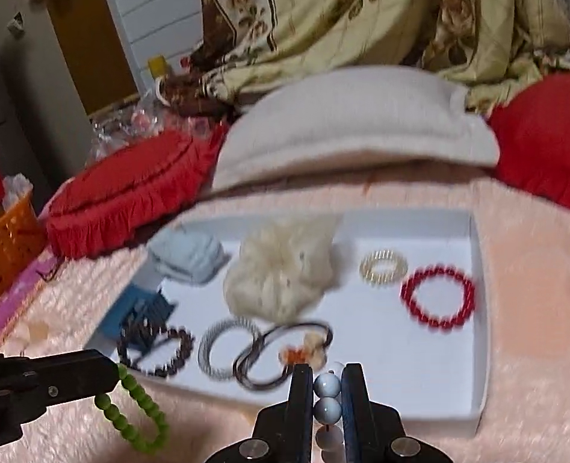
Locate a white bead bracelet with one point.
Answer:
[328,390]

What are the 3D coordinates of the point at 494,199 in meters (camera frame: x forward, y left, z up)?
(0.351, -0.221, 0.040)

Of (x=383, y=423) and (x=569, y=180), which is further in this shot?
(x=569, y=180)

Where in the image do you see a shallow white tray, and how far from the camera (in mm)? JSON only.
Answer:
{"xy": [481, 336], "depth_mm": 218}

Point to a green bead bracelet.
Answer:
(138, 414)

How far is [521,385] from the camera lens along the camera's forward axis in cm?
19.1

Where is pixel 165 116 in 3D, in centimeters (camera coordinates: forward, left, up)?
(97.7, 33.8, 32.9)

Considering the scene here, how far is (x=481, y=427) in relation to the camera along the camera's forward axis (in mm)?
179

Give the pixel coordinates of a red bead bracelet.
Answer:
(439,298)

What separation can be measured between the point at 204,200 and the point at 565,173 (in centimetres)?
47.5

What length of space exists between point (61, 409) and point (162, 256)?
19.2cm

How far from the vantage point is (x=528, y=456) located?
15.2 centimetres

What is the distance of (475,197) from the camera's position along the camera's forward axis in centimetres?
37.5

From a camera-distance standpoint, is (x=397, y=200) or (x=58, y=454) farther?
(x=397, y=200)

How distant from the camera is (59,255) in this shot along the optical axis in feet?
1.895

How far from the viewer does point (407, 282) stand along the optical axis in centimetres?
29.5

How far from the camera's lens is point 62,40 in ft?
4.008

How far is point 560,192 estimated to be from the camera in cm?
32.9

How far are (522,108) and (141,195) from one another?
0.543 m

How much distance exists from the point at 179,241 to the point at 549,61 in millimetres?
959

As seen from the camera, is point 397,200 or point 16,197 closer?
point 397,200
